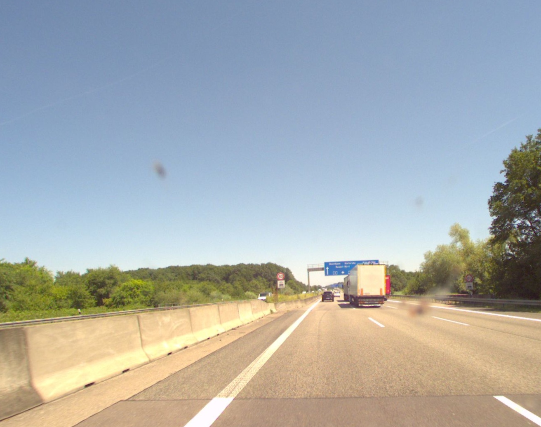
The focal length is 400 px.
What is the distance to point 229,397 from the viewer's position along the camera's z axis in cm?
563

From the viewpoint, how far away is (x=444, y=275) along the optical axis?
191ft

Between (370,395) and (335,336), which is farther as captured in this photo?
(335,336)

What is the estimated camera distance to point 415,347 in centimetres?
983

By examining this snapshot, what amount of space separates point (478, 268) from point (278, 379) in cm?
5818

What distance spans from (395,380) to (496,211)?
34.2 m

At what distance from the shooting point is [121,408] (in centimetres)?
533

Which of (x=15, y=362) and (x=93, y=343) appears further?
(x=93, y=343)

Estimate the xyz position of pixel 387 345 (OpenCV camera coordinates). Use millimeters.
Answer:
(3315, 3613, 10429)

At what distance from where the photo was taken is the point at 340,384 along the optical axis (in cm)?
622

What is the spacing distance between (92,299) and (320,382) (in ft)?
171

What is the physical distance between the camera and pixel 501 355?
814cm

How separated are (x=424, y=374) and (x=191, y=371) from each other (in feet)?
15.0

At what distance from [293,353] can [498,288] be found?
36.0 m

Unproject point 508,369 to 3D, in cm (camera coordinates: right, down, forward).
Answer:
(450, 285, 665)

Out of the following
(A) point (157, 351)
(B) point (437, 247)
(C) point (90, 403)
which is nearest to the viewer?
(C) point (90, 403)

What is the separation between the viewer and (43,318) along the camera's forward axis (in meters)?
36.7

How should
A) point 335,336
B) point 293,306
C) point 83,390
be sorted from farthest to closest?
1. point 293,306
2. point 335,336
3. point 83,390

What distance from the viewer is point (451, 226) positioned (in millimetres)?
67479

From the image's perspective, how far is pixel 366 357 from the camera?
8.57m

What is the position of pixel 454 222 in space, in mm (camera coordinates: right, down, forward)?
(32783, 1489, 67967)

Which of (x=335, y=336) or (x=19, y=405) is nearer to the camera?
(x=19, y=405)

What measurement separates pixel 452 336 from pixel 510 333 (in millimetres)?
2299
